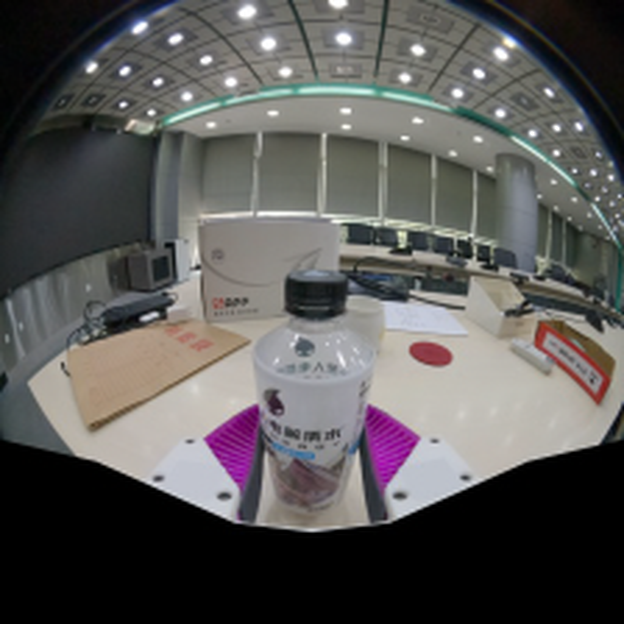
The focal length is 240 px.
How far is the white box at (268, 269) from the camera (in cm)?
52.9
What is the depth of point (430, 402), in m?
0.292
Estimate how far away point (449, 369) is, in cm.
36.8
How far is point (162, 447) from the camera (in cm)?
19.4
